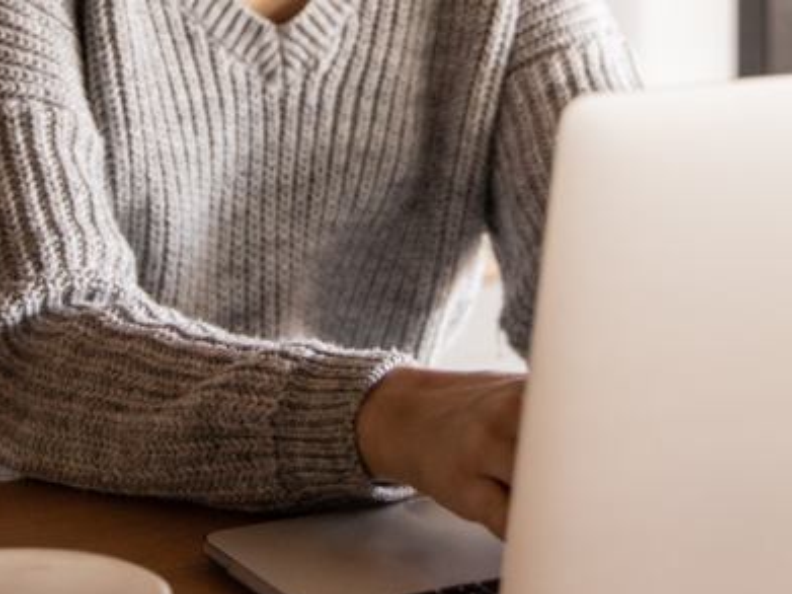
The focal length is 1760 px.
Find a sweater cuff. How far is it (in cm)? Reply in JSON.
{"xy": [331, 430], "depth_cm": 93.1}
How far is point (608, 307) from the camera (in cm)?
65.9
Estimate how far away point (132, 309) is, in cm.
107.9
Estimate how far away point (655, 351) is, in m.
0.667
